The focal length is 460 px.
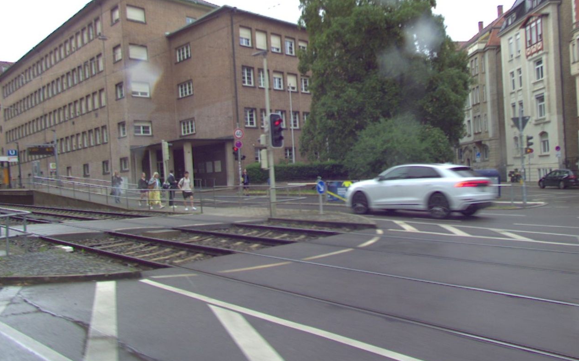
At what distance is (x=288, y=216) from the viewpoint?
13636mm

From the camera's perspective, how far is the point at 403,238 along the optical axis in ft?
31.2

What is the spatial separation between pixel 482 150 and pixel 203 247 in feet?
177

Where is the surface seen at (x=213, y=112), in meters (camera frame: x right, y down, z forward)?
(-6.43, -5.68, 39.41)

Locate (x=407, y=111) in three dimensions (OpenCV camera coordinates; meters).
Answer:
(6.56, -3.71, 24.99)

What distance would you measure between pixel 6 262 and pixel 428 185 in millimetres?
10411

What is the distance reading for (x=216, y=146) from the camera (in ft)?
129

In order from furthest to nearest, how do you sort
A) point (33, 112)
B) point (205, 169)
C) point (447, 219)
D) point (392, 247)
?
point (33, 112) > point (205, 169) > point (447, 219) > point (392, 247)

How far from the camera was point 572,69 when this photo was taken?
36.4m

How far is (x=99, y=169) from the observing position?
1803 inches

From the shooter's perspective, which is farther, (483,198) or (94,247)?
(483,198)

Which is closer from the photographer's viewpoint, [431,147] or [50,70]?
[431,147]

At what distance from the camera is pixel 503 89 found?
5029 cm

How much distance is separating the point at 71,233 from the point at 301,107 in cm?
3118

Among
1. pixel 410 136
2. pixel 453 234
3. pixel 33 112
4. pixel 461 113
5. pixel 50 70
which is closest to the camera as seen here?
pixel 453 234

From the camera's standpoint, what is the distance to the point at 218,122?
128 ft

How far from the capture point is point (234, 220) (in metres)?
14.6

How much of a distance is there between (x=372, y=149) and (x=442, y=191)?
28.7 feet

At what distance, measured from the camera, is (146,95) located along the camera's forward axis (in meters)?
42.4

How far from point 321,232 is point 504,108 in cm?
4969

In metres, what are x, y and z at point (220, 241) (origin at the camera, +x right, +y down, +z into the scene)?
(-1.62, 1.42, 11.01)

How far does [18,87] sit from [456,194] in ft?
230

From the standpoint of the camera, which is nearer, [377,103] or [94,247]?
[94,247]
